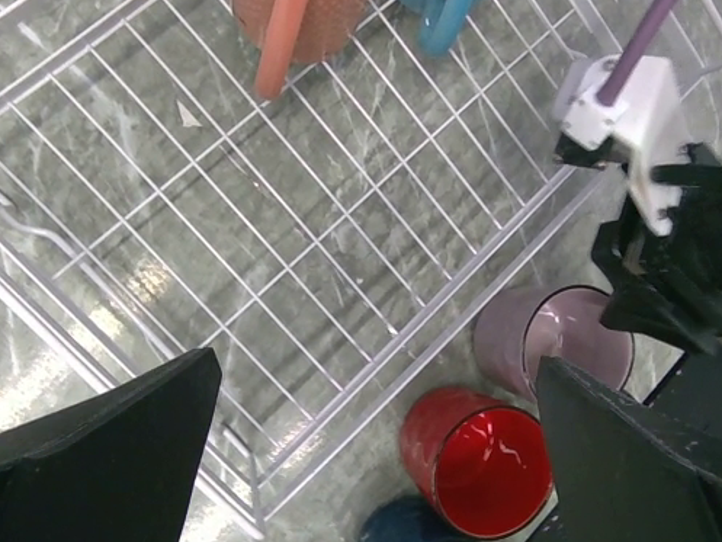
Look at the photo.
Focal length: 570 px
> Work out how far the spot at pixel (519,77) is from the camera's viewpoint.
Around 46 cm.
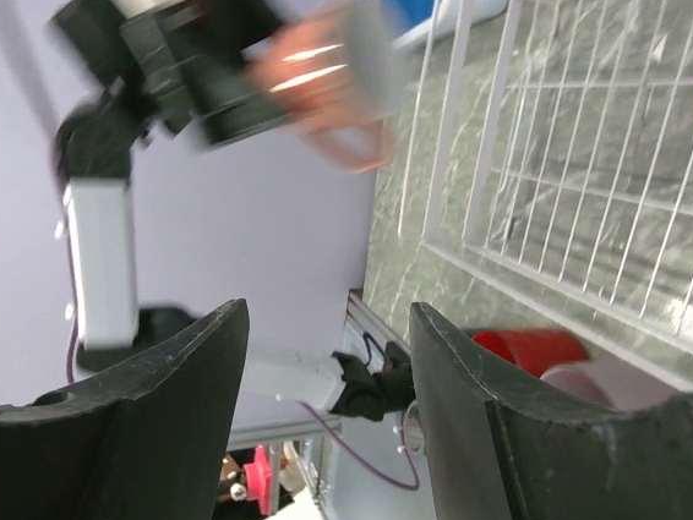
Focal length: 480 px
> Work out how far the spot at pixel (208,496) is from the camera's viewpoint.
Around 11 cm.
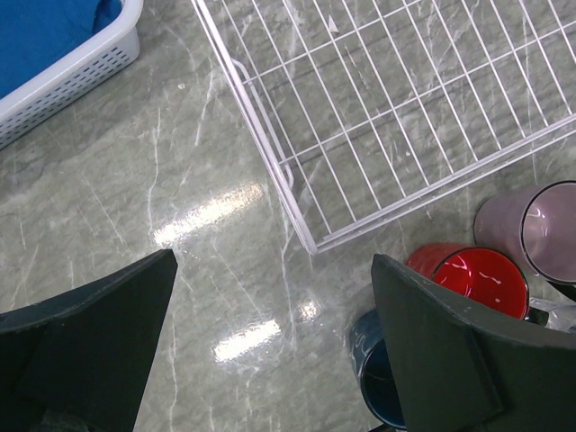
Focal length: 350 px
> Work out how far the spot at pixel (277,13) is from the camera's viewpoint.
Around 38 cm.
